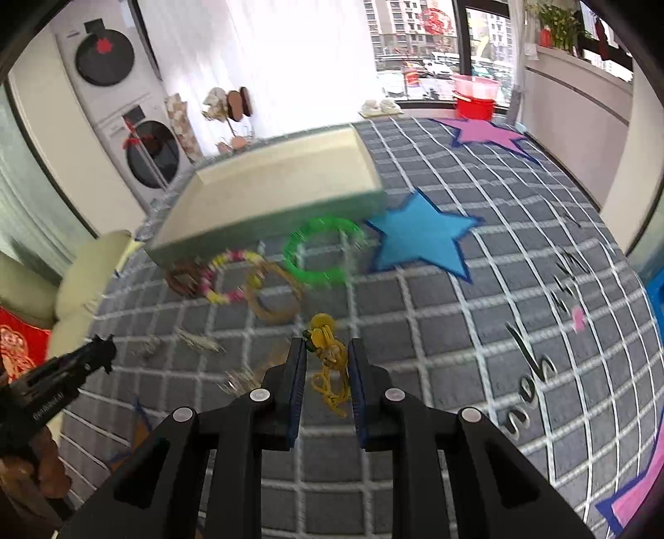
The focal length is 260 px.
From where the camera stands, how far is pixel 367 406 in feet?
0.227

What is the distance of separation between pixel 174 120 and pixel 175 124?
0.030 meters

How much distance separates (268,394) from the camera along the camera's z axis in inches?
2.84

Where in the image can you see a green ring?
(322, 249)

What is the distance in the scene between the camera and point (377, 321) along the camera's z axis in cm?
18.6

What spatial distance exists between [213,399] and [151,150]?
1.774 metres

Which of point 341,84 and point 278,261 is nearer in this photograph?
point 278,261

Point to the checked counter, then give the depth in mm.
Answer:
[415,324], 177 mm

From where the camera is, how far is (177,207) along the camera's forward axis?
335 millimetres

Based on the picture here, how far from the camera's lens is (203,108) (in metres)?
1.450

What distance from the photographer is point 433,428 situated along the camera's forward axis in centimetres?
6.1

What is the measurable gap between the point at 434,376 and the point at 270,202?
10.44 inches

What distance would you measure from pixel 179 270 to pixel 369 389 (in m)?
0.263

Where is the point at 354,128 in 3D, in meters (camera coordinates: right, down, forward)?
(0.046, -0.238, 0.340)

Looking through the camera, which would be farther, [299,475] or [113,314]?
[113,314]

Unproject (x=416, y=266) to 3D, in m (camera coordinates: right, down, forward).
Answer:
(0.078, -0.014, 0.207)

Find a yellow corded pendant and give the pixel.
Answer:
(328, 353)

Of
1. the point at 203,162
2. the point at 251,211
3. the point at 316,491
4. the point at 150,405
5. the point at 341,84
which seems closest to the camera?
the point at 316,491

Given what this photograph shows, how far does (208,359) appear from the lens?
7.66 inches

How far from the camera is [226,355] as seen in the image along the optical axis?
0.635 ft
